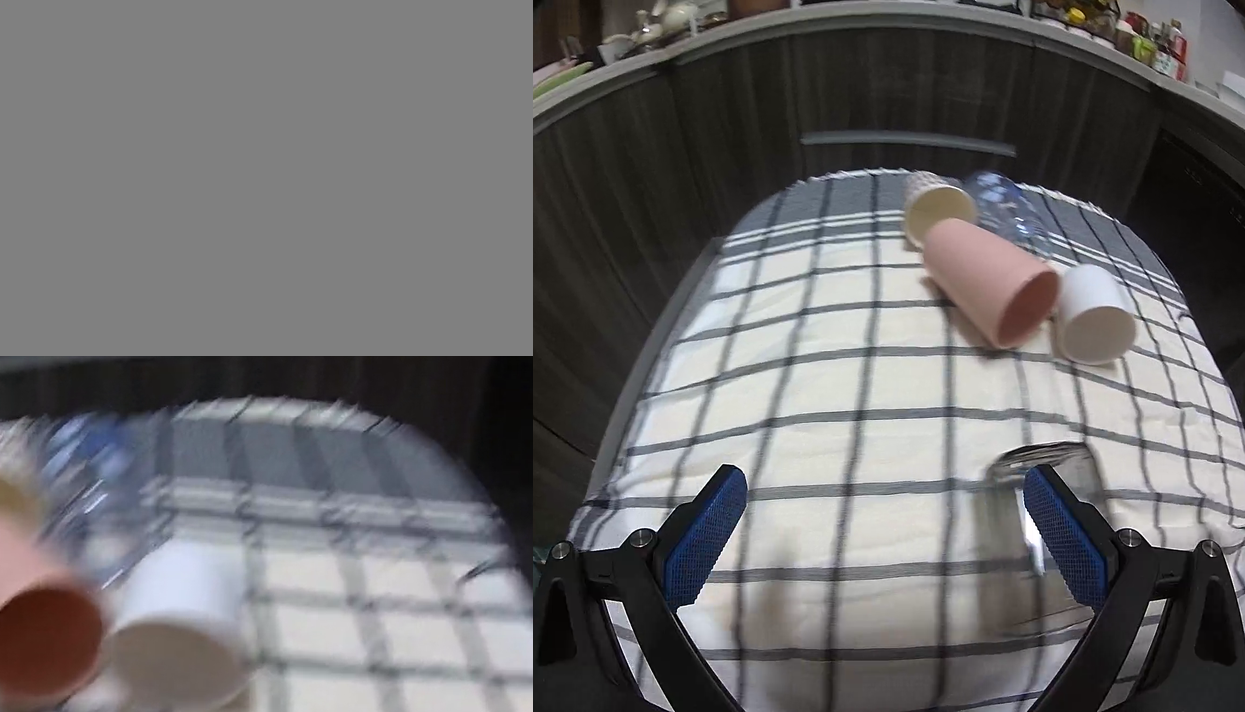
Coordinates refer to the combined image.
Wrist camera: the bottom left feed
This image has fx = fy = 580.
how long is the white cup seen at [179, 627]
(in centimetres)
8.2 cm
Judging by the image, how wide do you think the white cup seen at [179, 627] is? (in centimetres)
5.9 cm
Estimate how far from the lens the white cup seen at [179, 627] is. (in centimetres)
24.4 cm
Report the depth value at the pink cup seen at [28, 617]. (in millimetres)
288 mm
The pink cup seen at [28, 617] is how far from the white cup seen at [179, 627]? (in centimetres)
9.2 cm
